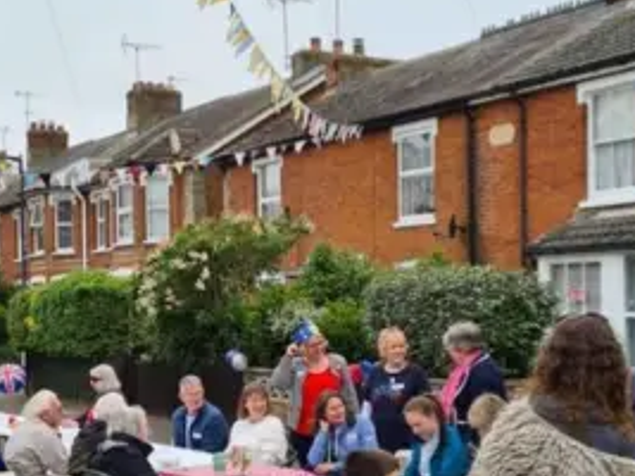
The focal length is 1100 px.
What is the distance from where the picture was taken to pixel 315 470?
25.1 ft

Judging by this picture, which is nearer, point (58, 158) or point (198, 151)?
point (198, 151)

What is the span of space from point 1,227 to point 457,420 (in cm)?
3313

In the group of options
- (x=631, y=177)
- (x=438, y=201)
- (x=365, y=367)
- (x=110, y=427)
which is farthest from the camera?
(x=438, y=201)

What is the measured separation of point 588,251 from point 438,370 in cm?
259

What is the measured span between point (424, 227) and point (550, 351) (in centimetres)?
1543

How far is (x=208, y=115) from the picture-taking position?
31.4 meters

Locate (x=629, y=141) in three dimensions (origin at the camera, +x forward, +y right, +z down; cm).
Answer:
(1495, 427, -132)

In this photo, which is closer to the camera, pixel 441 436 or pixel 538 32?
pixel 441 436

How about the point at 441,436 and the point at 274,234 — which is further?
the point at 274,234

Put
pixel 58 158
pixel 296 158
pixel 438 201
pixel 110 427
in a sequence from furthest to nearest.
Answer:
pixel 58 158, pixel 296 158, pixel 438 201, pixel 110 427

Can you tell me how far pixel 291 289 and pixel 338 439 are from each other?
30.1 feet

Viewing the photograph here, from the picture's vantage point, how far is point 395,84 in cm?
2210

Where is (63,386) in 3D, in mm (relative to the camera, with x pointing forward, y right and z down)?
(21404, -4887, 2872)

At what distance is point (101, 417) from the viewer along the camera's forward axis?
7990 mm

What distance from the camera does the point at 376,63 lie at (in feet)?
85.0

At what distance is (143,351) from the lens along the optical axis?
19.2 metres

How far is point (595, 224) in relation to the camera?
1487cm

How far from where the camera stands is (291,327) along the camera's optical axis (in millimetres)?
15686

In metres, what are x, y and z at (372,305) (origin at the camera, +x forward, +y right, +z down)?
(14.99, 0.75, 0.93)

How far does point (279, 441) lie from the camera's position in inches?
319

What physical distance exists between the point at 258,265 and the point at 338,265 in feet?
4.31

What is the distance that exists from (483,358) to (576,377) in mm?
4373
